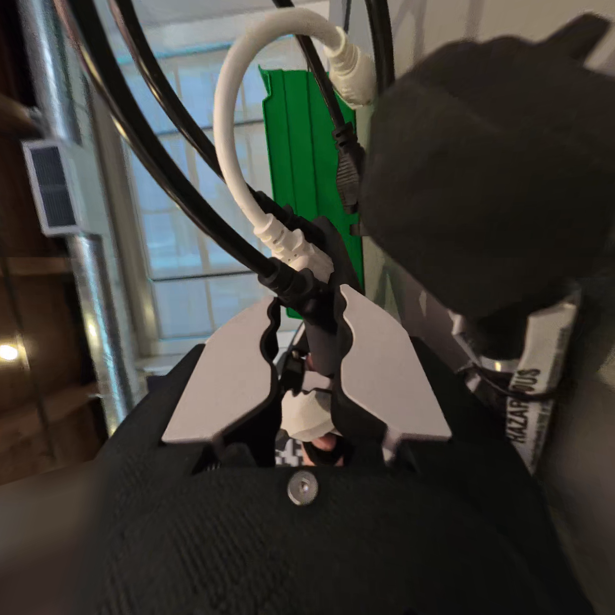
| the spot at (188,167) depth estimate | 2.83 meters |
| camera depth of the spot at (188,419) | 0.07 meters |
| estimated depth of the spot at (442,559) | 0.04 meters |
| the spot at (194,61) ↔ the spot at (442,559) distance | 3.85 meters |
